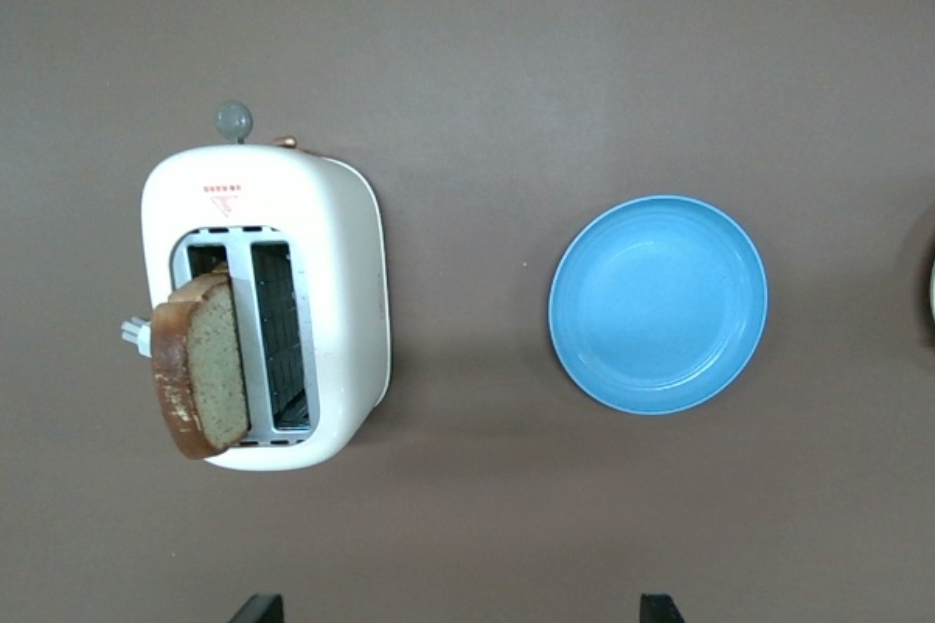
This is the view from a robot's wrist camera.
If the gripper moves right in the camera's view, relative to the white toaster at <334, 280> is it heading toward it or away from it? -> Away from it
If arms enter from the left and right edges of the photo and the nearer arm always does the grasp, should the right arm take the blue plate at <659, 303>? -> Yes
